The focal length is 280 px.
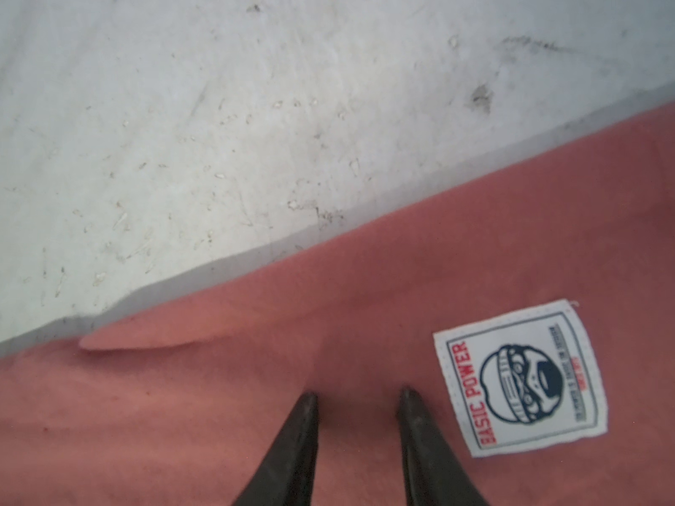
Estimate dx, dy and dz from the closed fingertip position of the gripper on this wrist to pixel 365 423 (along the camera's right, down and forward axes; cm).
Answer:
(0.4, 0.4, -0.1)

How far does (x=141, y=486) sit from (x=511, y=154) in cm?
17.5

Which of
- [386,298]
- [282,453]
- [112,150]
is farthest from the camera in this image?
[112,150]

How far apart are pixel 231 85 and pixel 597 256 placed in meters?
0.13

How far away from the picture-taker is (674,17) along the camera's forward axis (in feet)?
0.25

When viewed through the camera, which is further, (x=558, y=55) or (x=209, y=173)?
(x=209, y=173)

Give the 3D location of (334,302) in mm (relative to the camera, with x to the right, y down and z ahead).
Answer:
(-1, 16, 96)

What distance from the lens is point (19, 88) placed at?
12.4cm

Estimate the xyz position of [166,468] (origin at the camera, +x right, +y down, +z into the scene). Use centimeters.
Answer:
(-6.4, 7.6, 11.3)

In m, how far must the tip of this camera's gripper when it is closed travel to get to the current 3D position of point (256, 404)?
0.03

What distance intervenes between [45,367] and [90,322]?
0.78 inches

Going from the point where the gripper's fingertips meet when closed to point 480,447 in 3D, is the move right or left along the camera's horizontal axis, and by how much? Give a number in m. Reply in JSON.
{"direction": "right", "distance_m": 0.038}

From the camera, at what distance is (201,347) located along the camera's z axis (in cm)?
10.7

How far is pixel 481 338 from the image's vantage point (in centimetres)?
8.5

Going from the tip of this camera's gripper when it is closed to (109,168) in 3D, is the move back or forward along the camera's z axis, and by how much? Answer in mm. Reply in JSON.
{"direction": "forward", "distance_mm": 22}

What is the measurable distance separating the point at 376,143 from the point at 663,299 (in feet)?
0.31

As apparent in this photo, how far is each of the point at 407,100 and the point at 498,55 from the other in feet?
0.10

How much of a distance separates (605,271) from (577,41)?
0.216 feet

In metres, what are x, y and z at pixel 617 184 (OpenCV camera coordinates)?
(0.080, -0.018, 0.075)

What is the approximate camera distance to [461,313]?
0.09m

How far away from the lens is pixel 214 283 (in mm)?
110

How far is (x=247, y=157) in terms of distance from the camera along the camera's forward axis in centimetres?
10.5

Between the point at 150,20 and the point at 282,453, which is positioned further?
the point at 150,20

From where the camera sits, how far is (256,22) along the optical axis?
0.10m

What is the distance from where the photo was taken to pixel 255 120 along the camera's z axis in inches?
4.08

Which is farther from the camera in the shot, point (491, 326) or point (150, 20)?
point (150, 20)

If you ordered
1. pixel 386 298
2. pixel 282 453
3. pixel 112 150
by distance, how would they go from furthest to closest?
pixel 112 150 → pixel 386 298 → pixel 282 453
